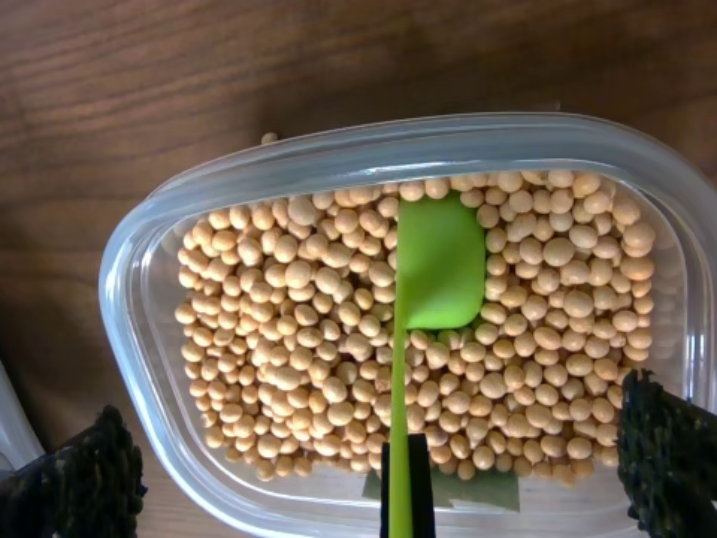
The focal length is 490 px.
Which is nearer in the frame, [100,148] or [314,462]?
[314,462]

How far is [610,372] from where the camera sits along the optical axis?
13.2cm

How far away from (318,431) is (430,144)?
0.320 ft

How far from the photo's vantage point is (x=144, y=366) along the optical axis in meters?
0.146

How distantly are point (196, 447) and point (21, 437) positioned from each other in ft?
0.583

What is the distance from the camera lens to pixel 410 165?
0.342 ft

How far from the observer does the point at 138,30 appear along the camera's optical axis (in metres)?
0.183

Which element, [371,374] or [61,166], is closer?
[371,374]

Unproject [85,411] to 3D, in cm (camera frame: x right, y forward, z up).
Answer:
(-15.2, 26.9, -7.9)

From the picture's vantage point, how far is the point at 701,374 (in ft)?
0.354

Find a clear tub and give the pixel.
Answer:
(126, 299)

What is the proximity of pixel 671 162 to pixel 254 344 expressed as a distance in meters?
0.118

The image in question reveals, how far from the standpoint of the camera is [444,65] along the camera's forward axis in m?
0.160

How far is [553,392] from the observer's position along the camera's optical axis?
0.138 meters

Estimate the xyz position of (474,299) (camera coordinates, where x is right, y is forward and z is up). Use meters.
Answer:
(0.032, 0.134, -0.008)

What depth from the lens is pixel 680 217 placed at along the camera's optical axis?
0.093m

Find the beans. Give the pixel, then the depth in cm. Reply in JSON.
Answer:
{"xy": [290, 329], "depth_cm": 14.5}

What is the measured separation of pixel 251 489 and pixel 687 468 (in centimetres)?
12.9

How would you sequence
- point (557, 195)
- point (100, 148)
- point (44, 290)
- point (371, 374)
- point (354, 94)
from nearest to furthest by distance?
point (557, 195) → point (371, 374) → point (354, 94) → point (100, 148) → point (44, 290)

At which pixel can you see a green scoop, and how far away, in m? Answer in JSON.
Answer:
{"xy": [439, 269], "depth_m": 0.131}
